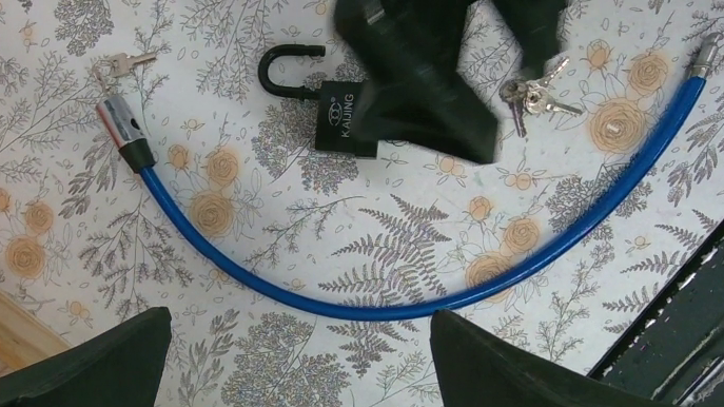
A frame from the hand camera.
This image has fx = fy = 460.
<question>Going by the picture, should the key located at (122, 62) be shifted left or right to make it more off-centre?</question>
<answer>left</answer>
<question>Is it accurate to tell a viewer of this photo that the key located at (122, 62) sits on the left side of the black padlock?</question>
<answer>yes</answer>
